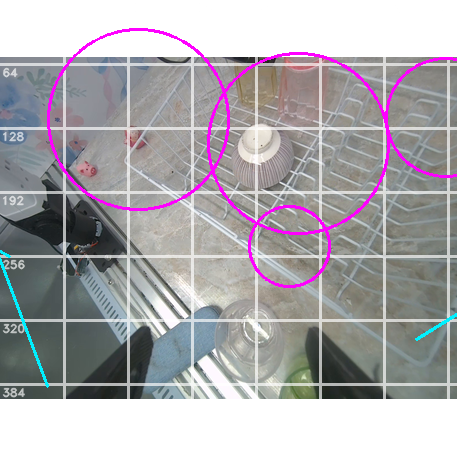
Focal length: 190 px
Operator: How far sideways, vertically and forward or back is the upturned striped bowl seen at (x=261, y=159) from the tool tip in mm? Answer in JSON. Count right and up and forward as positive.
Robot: {"right_mm": 55, "up_mm": 42, "forward_mm": 255}
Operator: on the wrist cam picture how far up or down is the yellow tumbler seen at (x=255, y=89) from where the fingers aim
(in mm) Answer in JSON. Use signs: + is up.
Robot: {"up_mm": 146}
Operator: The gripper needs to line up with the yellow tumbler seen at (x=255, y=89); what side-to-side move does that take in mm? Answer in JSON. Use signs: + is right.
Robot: {"right_mm": 58}
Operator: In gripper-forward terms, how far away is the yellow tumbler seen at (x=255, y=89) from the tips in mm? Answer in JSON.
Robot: {"answer_mm": 389}
